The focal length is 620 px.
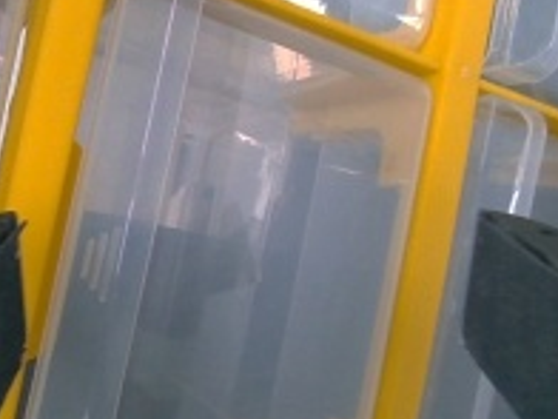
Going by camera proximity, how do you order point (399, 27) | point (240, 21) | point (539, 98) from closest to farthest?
point (240, 21) → point (399, 27) → point (539, 98)

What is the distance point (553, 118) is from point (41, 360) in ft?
0.48

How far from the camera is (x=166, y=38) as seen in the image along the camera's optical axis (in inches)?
4.71

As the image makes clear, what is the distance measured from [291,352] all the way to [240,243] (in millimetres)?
28

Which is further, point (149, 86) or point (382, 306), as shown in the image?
point (382, 306)

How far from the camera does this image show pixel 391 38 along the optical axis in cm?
15.6

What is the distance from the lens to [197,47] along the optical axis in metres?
0.13

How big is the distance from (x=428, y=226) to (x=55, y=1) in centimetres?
9.9

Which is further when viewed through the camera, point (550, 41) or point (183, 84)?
point (550, 41)

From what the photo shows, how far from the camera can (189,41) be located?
0.12 metres

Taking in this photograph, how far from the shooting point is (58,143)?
0.356 ft

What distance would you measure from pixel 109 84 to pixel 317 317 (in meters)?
0.07

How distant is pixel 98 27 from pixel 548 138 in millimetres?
131

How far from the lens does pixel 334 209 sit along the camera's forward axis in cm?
15.0

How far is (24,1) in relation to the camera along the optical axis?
104mm

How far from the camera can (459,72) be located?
16.0 centimetres

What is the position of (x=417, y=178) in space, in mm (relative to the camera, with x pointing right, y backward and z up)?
(33, -157, 8)

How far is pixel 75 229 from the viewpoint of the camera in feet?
0.36

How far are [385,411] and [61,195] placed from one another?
3.64 inches

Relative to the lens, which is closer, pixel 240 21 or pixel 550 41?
pixel 240 21

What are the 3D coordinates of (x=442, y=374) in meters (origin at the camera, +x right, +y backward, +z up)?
(0.039, -0.158, -0.040)

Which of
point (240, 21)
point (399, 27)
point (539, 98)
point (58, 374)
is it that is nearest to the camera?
point (58, 374)

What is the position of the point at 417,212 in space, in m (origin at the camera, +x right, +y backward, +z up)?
(0.032, -0.155, -0.001)
